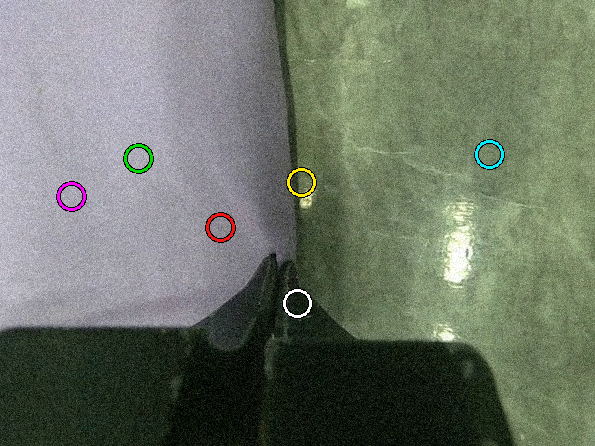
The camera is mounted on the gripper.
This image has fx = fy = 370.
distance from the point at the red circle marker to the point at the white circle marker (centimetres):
8
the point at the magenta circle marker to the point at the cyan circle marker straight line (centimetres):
19
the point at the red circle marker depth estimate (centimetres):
16
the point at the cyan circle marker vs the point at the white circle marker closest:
point at the white circle marker
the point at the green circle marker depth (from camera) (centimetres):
16
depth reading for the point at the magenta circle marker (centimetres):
17
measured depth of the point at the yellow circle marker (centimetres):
15
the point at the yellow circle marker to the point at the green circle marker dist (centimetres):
8
